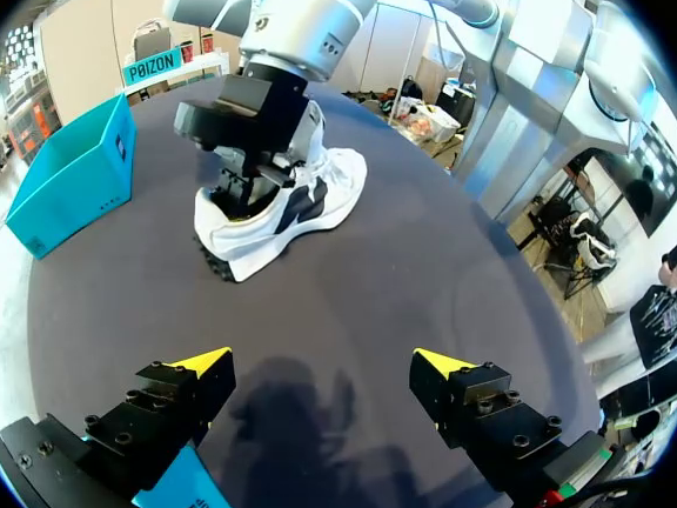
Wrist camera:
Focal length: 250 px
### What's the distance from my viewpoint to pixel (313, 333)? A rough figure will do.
0.28 m from the camera.

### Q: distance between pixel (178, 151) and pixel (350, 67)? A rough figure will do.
About 2.39 m apart.

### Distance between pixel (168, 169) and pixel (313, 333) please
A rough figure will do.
That's roughly 0.43 m.

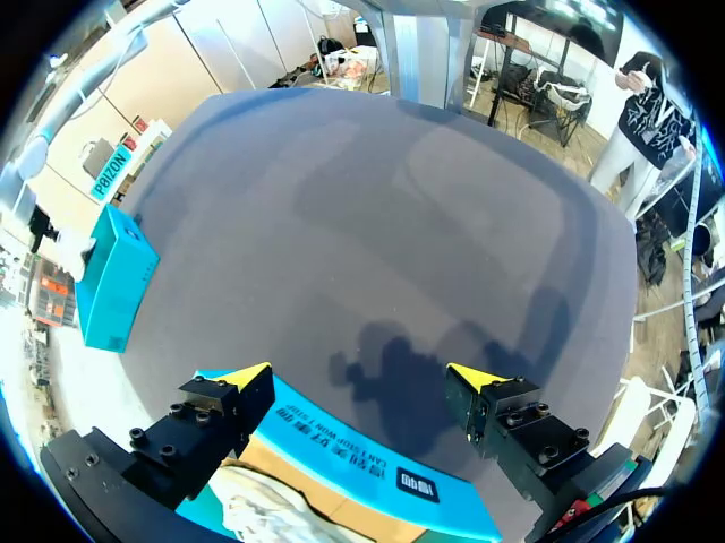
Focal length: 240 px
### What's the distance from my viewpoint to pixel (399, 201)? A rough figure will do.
0.37 m from the camera.

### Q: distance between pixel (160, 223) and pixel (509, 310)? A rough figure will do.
About 0.81 m apart.

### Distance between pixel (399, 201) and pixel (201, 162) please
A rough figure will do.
That's roughly 0.59 m.

